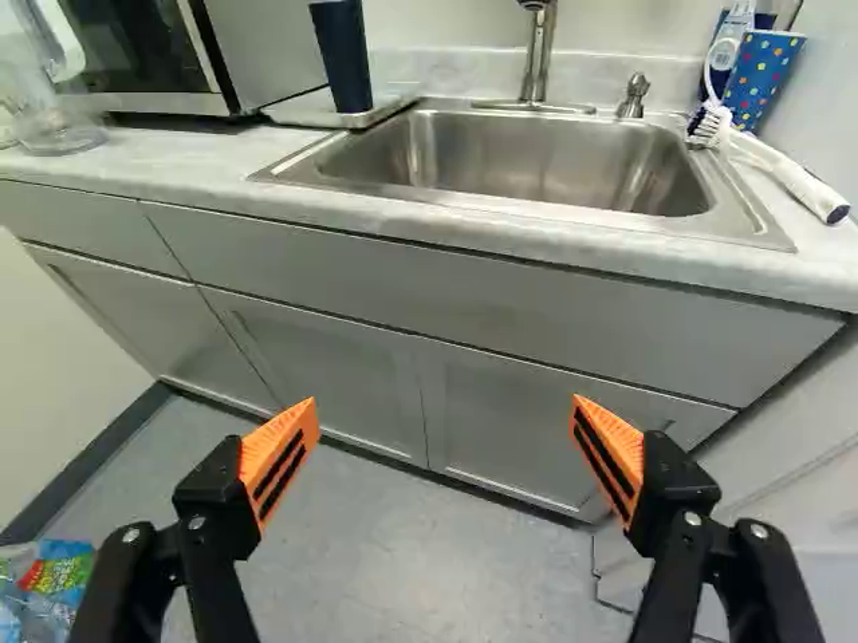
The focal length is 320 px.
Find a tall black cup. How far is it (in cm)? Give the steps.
Position in the image: (338, 19)
Edge pixels: (323, 57), (366, 52)
Size in the image = sqrt((366 - 323)^2 + (57 - 52)^2) = 43 px
Actual size ≈ 7.3 cm
Depth = focal length * actual size / size in the image = 320 * 7.3 / 43 = 54.3 cm
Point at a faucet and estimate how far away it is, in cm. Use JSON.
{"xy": [538, 83], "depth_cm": 63.2}
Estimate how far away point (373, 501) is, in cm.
95.6
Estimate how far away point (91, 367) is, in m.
0.945
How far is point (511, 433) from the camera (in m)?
0.632
